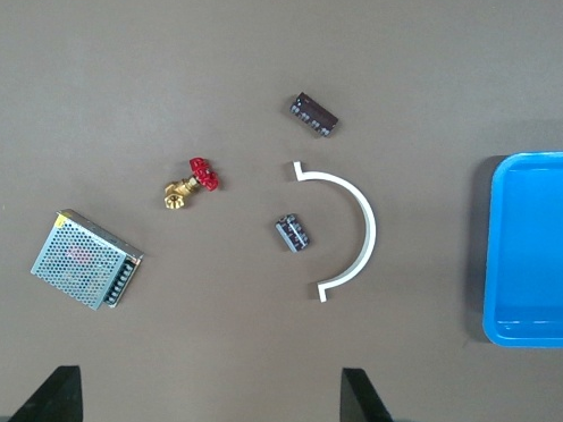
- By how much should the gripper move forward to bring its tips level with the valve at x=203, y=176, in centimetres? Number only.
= 41.9
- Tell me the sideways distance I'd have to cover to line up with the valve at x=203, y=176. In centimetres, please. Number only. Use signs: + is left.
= 3.6
